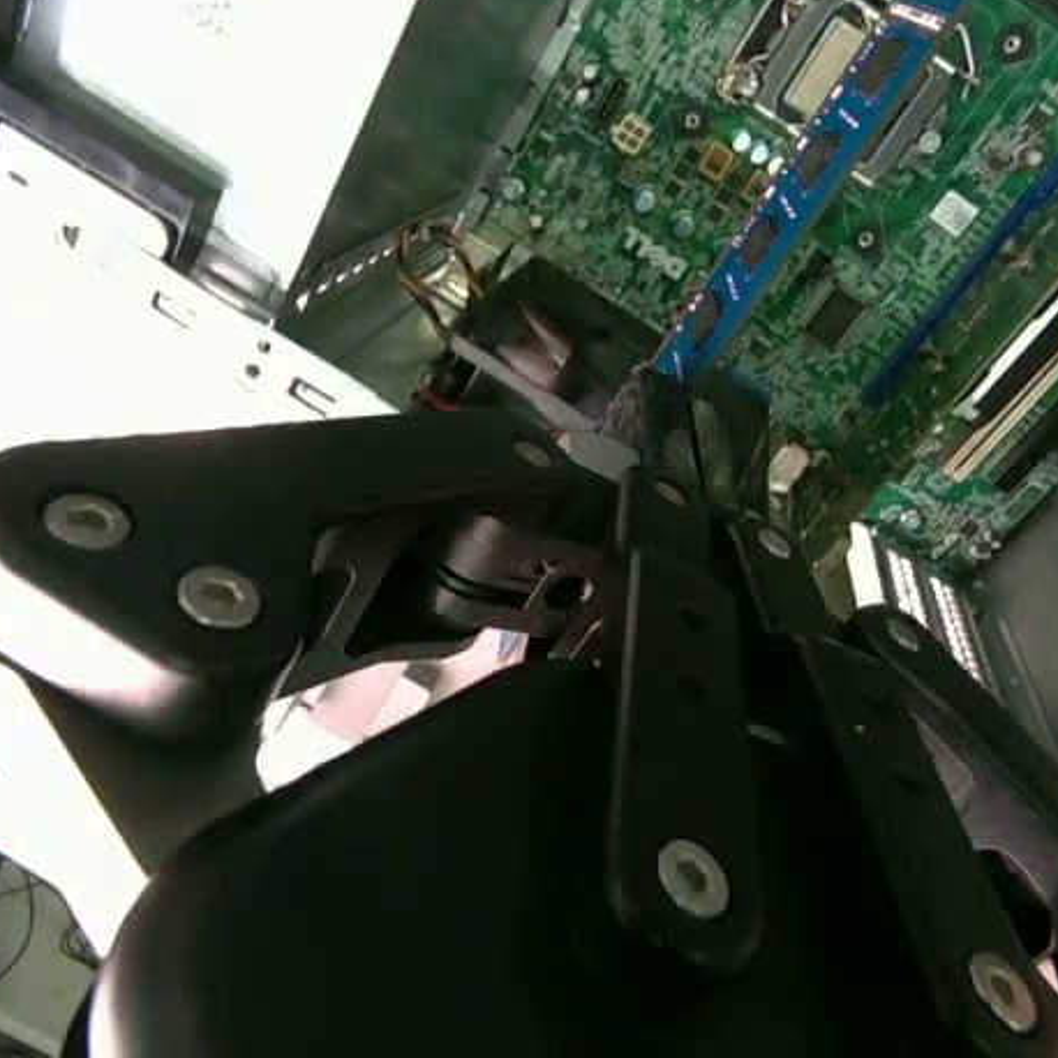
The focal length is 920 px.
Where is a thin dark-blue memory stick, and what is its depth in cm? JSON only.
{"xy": [892, 58], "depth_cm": 15.8}
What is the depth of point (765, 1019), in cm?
6.4
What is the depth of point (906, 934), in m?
0.07
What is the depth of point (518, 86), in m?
0.32
